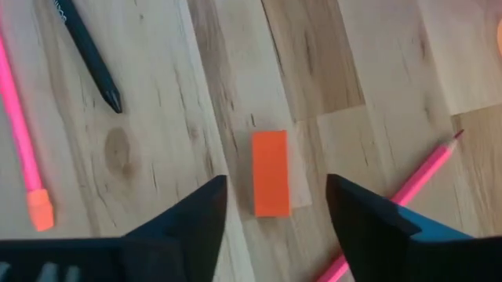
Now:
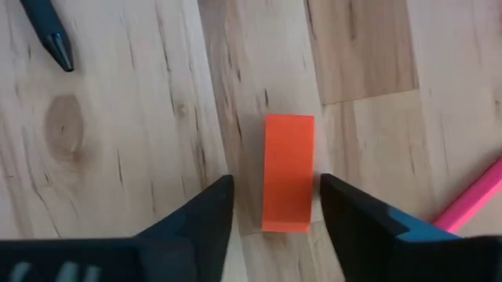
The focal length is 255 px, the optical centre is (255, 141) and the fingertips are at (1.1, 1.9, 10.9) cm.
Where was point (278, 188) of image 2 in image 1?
[264, 184]
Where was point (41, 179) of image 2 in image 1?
[103, 187]
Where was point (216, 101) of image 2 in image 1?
[218, 125]
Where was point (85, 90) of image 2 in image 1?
[129, 124]
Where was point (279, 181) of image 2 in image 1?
[264, 179]
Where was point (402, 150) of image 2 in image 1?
[357, 149]
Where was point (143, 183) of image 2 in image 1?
[171, 187]
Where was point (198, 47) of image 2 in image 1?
[202, 88]
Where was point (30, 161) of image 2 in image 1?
[95, 175]
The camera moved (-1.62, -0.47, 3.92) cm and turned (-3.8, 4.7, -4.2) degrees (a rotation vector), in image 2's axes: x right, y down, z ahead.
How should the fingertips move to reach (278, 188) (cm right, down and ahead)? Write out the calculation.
Same point in image 1: (264, 184)
Lens distortion: small
Without the rotation = (264, 184) rotated by (3.8, -4.7, 4.2) degrees = (241, 167)
Shift in x = 241 - 278 = -37 px
Pixels from centre = 241 - 255 = -14 px
Depth = (focal length * move right - pixels from centre * move ahead) / shift = (255 * (-1.62) - (-14) * 3.92) / (-37) = (-413.1 - (-54.88)) / (-37) = -358.22 / (-37) = 9.7 cm
Right of the camera = (x - centre x) * depth / focal length = (278 - 255) * 9.7 / 255 = 0.9 cm
Down from the camera = (y - centre y) * depth / focal length = (188 - 141) * 9.7 / 255 = 1.8 cm
From the fingertips = (right, down, depth) - fingertips = (0.9, 1.8, 9.7) - (1.1, 1.9, 10.9) = (-0.2, -0.1, -1.2) cm
If I closed now, would that point be between the fingertips? yes
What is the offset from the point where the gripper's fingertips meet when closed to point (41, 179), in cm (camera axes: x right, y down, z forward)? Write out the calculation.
Same point in image 1: (103, 187)
Lens distortion: small
Without the rotation = (103, 187) rotated by (3.8, -4.7, 4.2) degrees = (72, 159)
Shift in x = 72 - 41 = 31 px
Pixels from centre = 72 - 255 = -183 px
Depth = (focal length * move right - pixels from centre * move ahead) / shift = (255 * (-1.62) - (-183) * 3.92) / 31 = (-413.1 - (-717.36)) / 31 = 304.26 / 31 = 9.8 cm
Right of the camera = (x - centre x) * depth / focal length = (41 - 255) * 9.8 / 255 = -8.2 cm
Down from the camera = (y - centre y) * depth / focal length = (179 - 141) * 9.8 / 255 = 1.5 cm
From the fingertips = (right, down, depth) - fingertips = (-8.2, 1.5, 9.8) - (1.1, 1.9, 10.9) = (-9.3, -0.4, -1.1) cm
If I closed now, would that point be between the fingertips? no
